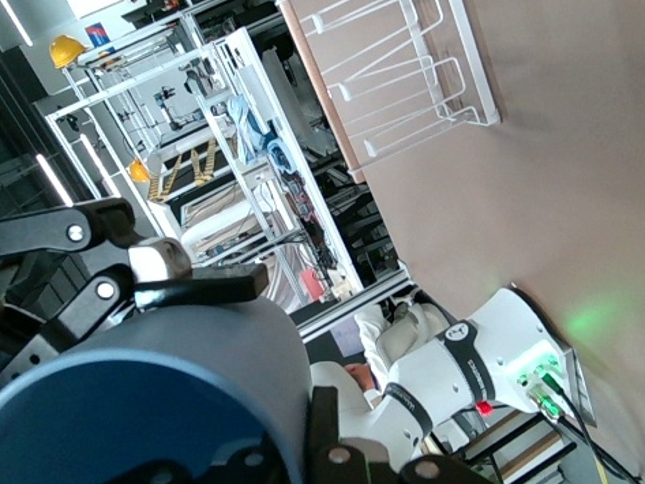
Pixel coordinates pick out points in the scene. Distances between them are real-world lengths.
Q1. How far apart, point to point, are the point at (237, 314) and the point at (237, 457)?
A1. 2.1 inches

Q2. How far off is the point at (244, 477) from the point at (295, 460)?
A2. 0.6 inches

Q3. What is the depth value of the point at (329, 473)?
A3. 4.4 inches

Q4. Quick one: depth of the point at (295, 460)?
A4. 4.8 inches

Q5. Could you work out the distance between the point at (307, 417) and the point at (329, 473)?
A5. 1.3 inches

